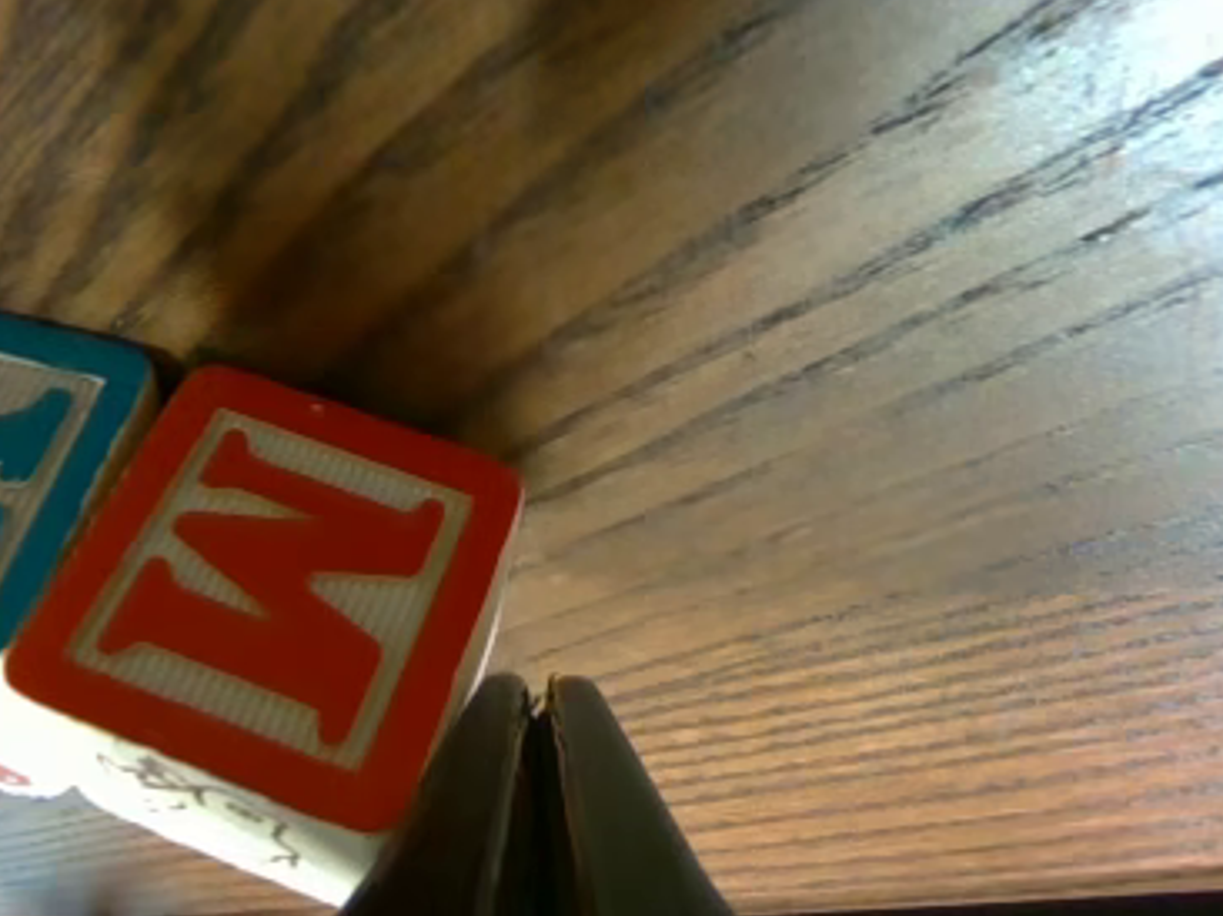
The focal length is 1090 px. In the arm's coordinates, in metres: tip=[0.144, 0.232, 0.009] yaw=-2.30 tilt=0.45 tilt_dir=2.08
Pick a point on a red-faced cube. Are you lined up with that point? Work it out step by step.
Red-faced cube: at (258, 630)
Where the gripper would land: (557, 545)
Gap right in the image ≈ -0.019 m
Gap up in the image ≈ 0.019 m, after correcting for the viewing angle (in raw pixels, the point is below the landing spot)
Image right, in the arm's axes = (cos(yaw), sin(yaw)) = (cos(-2.30), sin(-2.30)) = (-0.666, -0.746)
Image up, in the arm's axes = (-sin(yaw), cos(yaw)) = (0.746, -0.666)
Move = gap right × image right + gap up × image up = -0.019 × (-0.666, -0.746) + 0.019 × (0.746, -0.666) = (0.027, 0.002) m
Goal = tip + move = (0.144, 0.232) + (0.027, 0.002) = (0.171, 0.234) m
Distance to move = √(0.027² + 0.002²) = 0.027 m
Lined up (within 0.02 m)? 0.027 ≥ 0.02, so no
